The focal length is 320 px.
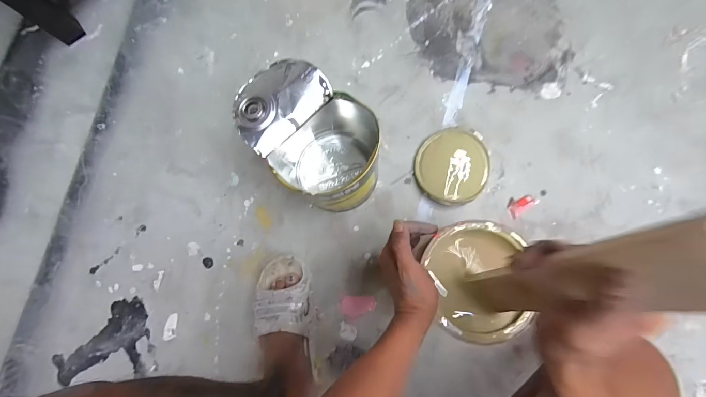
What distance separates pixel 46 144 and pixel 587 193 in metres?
1.142

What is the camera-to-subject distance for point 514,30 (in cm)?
69.2

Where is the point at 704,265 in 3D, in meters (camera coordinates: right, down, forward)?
(0.175, 0.033, 0.162)

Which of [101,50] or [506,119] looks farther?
[101,50]

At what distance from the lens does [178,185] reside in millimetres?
686

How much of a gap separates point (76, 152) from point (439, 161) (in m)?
0.791

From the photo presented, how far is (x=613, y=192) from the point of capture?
64.3cm

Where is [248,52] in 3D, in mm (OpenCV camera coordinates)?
(-234, -326, 727)

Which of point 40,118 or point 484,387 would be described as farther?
point 40,118

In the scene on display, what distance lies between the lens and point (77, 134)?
2.391ft

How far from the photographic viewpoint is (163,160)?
2.266 feet

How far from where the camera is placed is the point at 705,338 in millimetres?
585

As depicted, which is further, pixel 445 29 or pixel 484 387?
pixel 445 29

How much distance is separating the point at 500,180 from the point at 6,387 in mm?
1074

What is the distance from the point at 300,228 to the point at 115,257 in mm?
392

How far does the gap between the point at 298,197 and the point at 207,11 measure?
0.482 m

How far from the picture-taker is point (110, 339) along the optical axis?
65.4cm

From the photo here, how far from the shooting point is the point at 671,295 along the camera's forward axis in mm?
189

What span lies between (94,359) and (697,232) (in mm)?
903

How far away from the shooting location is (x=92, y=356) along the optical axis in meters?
0.653

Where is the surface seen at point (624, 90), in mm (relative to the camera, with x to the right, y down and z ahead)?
(553, -220, 661)
